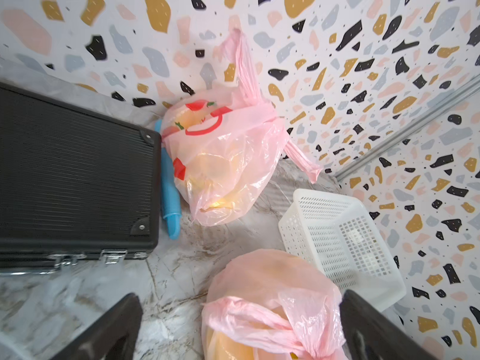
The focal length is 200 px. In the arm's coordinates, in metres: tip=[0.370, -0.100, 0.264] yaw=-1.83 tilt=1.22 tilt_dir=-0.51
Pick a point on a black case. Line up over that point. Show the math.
Black case: at (58, 169)
Going straight down, the gripper lands at: (143, 334)
Offset right in the image ≈ -0.143 m
Offset up in the image ≈ 0.150 m
Image right, in the arm's axes = (cos(yaw), sin(yaw)) = (cos(-1.83), sin(-1.83)) = (-0.256, -0.967)
Image up, in the arm's axes = (-sin(yaw), cos(yaw)) = (0.967, -0.256)
Move = offset right × image right + offset up × image up = -0.143 × (-0.256, -0.967) + 0.150 × (0.967, -0.256) = (0.182, 0.100) m
Goal = tip + move = (0.370, -0.100) + (0.182, 0.100) = (0.552, 0.000) m
Distance to move = √(0.182² + 0.100²) = 0.208 m
Already lined up (within 0.02 m)? 0.208 ≥ 0.02, so no
